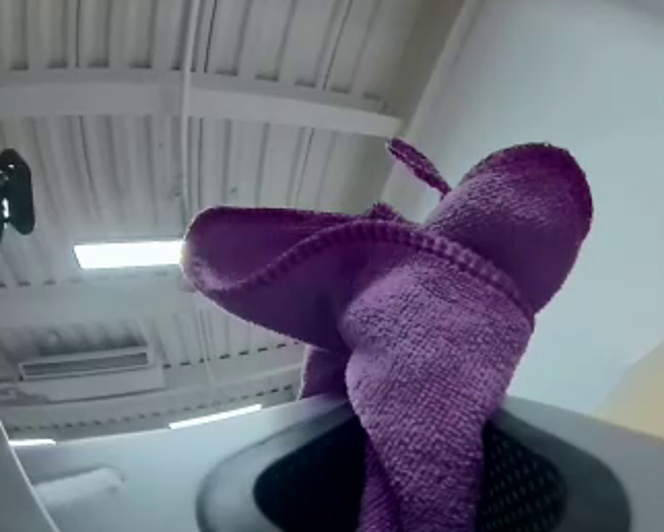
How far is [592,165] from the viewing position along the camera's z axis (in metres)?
0.917

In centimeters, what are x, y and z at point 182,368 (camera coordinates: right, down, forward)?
(-186.6, 124.0, 384.3)

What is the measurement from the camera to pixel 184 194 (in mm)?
1748

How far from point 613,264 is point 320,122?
1.683m

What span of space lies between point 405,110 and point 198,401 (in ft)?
15.544

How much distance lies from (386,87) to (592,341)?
1.982 m

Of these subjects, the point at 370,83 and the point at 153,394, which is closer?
the point at 370,83

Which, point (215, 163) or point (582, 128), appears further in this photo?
point (215, 163)

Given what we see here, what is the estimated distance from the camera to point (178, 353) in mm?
3608

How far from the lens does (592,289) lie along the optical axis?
996mm

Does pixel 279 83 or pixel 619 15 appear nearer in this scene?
pixel 619 15

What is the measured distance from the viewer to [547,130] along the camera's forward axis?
1.078 m

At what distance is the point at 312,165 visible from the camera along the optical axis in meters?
2.314

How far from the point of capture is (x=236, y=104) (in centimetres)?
155.4

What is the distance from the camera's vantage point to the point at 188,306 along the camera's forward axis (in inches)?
109.07

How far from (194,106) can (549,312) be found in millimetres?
2018

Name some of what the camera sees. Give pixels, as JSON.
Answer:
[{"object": "cloth", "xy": [427, 339]}]

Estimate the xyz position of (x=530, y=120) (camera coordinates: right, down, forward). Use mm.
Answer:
(885, -679, 1148)
